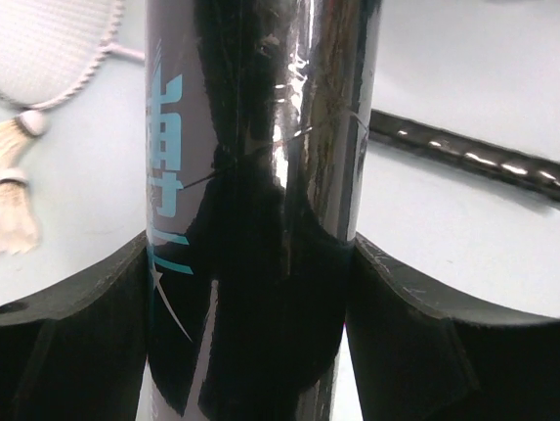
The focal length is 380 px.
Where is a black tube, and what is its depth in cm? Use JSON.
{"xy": [263, 44], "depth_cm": 8.7}
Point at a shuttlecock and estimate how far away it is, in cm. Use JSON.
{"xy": [2, 227], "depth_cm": 35.2}
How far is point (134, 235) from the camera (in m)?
0.355
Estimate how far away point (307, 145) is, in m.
0.093
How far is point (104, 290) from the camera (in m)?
0.086
